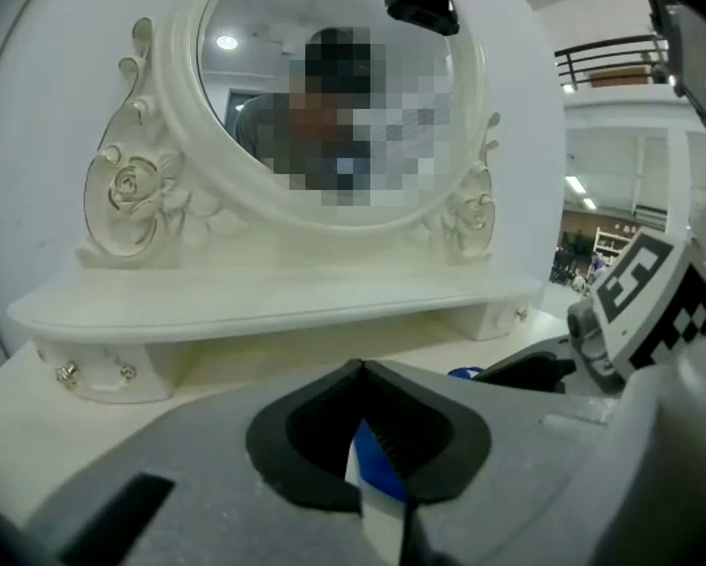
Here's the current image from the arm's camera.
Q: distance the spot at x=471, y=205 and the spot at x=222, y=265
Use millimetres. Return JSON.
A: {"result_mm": 408}
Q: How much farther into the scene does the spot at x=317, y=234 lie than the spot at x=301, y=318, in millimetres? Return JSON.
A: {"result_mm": 90}
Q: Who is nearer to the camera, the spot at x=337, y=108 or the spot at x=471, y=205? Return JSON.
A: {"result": "spot at x=337, y=108"}
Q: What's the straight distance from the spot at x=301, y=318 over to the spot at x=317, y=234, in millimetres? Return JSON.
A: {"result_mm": 126}
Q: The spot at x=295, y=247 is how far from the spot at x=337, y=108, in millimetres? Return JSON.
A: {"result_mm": 205}
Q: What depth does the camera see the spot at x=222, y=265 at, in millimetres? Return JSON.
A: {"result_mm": 223}
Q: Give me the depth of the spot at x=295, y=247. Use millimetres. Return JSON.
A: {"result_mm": 247}
